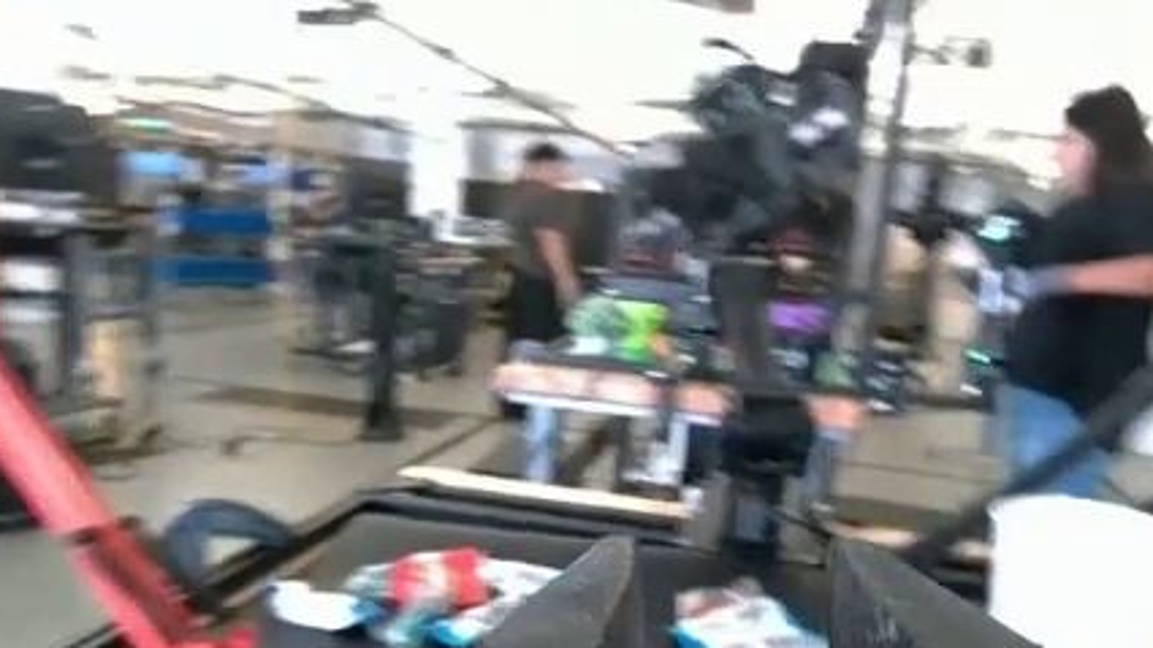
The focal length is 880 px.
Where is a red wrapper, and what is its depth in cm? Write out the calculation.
Position in the image: (435, 576)
Opposite edges: (392, 578), (484, 578)
Apparent span = 484 - 392 = 92 px
Real span ≈ 6.9 cm
Distance from the camera = focal length * real span / apparent span = 880 * 6.9 / 92 = 66.0 cm
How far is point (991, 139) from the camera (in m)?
4.705
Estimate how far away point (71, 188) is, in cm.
396.0
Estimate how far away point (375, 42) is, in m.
5.279
